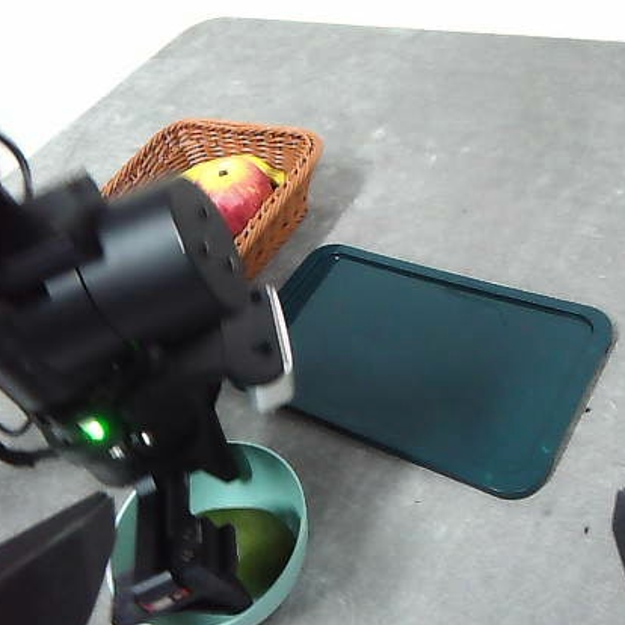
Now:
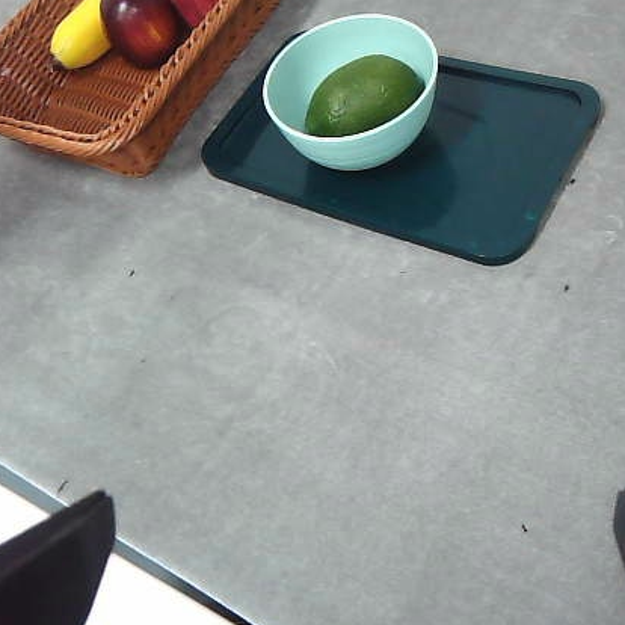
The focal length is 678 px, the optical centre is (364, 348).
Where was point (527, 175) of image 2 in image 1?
[542, 402]
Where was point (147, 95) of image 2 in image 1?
hidden
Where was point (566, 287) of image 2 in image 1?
[586, 529]
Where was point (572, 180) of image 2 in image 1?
[588, 409]
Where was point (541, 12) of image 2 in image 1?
[552, 232]
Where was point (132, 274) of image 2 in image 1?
hidden
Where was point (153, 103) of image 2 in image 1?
hidden
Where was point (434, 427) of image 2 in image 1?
out of view
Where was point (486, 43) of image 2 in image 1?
[500, 261]
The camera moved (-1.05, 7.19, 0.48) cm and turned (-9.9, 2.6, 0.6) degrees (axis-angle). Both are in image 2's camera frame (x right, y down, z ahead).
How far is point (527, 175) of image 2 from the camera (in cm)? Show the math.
Same point in image 1: (542, 402)
Lens distortion: small
Without the rotation = (542, 402) rotated by (9.9, -2.6, -0.6) degrees = (510, 283)
Shift in y = 283 - 175 = 108 px
Pixels from centre = 283 - 348 = -65 px
Depth = (focal length · move down - pixels from centre · move ahead) / shift = (678 · 7.19 - (-65) · 0.48) / 108 = (4874.82 - (-31.2)) / 108 = 4906.02 / 108 = 45.4 cm
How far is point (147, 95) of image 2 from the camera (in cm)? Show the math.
Same point in image 1: hidden, so can't triangulate
Depth by eye ≈ 48.6 cm
